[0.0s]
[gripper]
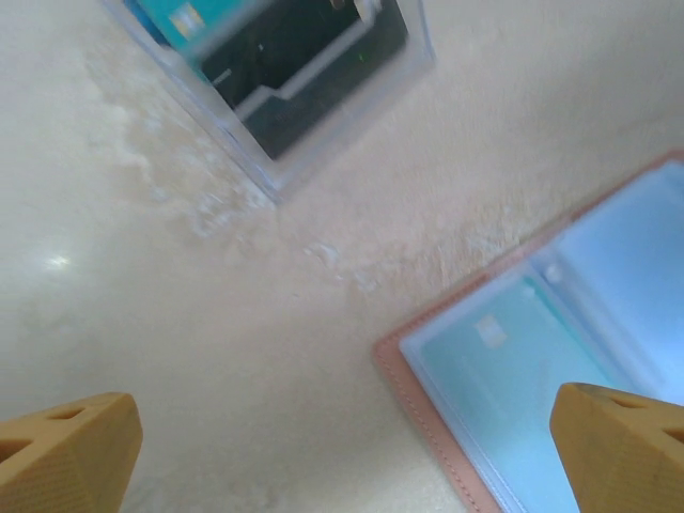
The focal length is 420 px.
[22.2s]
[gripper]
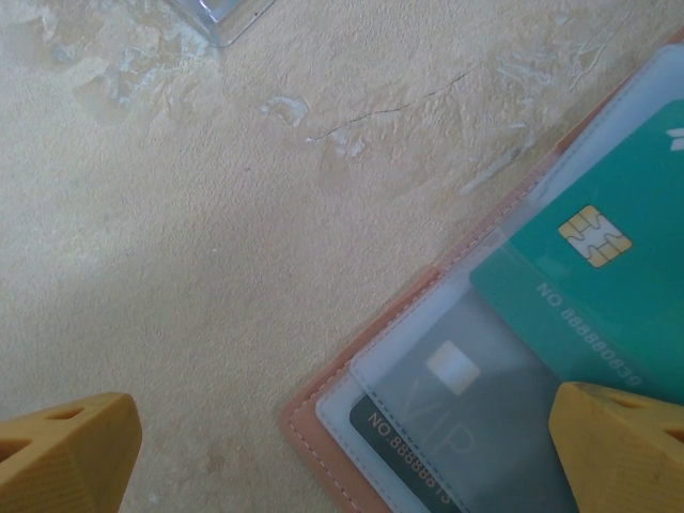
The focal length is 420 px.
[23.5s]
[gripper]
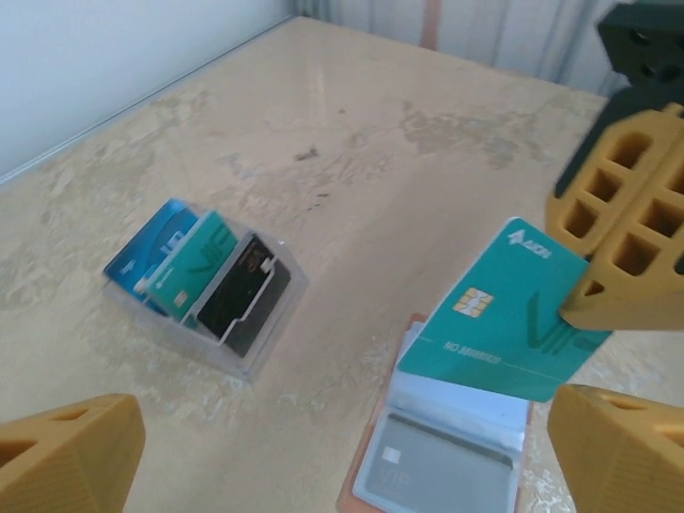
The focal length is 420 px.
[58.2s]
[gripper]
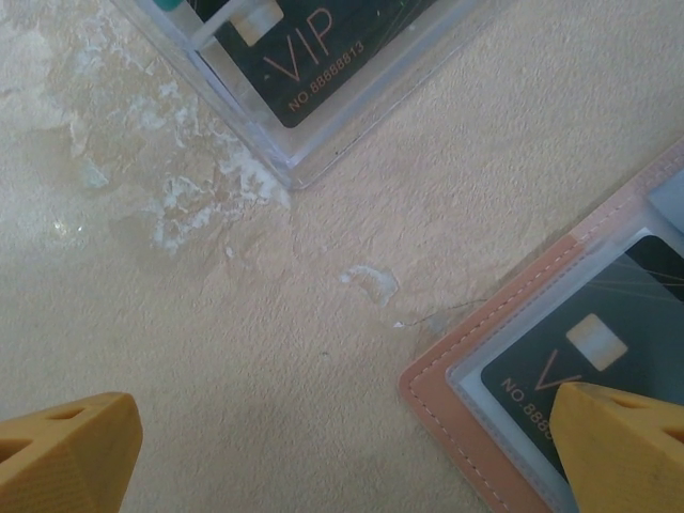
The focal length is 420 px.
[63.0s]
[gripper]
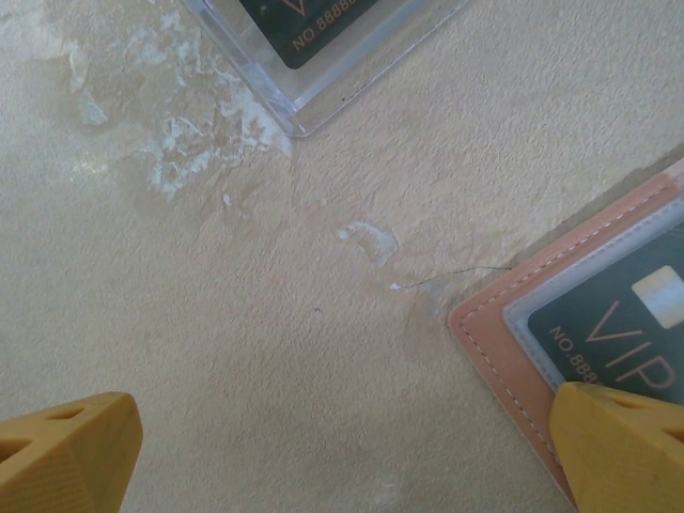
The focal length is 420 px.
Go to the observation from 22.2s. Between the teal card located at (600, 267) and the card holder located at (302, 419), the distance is 3 inches.
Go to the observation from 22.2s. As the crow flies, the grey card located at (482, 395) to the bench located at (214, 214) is 4 inches.
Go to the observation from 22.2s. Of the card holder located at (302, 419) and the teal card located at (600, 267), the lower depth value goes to the teal card.
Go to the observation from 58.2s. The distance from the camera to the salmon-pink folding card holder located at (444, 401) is 4 inches.
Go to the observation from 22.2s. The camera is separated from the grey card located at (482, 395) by 4 inches.
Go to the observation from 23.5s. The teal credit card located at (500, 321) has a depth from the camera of 5 inches.
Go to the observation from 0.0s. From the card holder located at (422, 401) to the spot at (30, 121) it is 10 inches.
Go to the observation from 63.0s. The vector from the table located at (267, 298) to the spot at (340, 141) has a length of 2 inches.
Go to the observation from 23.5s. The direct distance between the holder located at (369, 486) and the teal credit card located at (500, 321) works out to 8 inches.
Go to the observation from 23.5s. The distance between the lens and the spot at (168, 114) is 22 inches.
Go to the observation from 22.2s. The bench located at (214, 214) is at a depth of 5 inches.
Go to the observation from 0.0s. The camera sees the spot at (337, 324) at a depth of 7 inches.
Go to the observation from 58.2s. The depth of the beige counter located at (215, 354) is 4 inches.
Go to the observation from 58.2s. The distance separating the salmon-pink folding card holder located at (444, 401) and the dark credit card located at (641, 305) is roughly 2 inches.
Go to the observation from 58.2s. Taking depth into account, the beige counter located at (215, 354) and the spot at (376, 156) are 3 inches apart.
